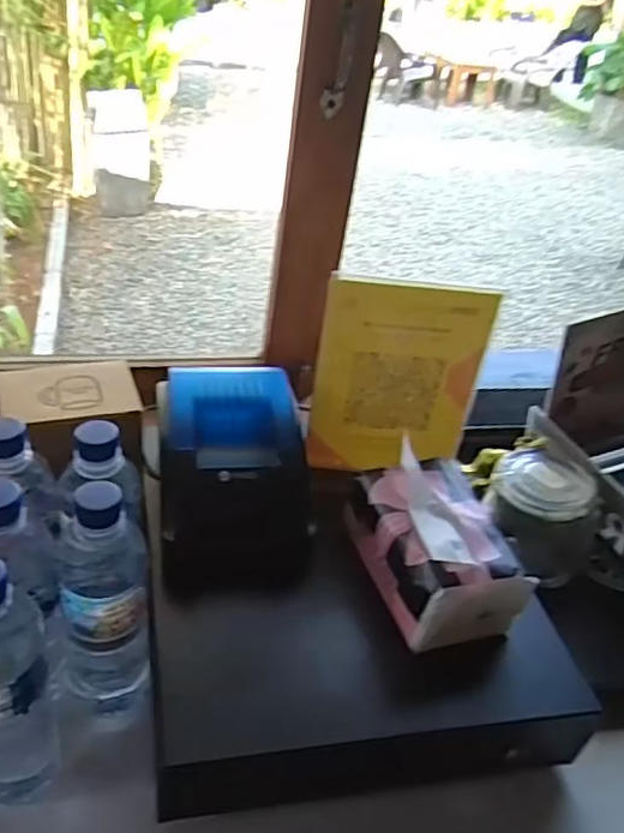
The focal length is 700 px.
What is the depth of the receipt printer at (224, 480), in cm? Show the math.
Edge pixels: (234, 367), (234, 588)
Physical size ≈ 19.1 cm
Apparent size = 588 - 367 = 221 px
Depth = focal length * physical size / apparent size = 700 * 19.1 / 221 = 60.5 cm
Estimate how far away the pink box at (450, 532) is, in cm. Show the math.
Edge pixels: (376, 471), (488, 637)
Physical size ≈ 16.3 cm
Apparent size = sqrt((488 - 376)^2 + (637 - 471)^2) = 200 px
Depth = focal length * physical size / apparent size = 700 * 16.3 / 200 = 57.0 cm
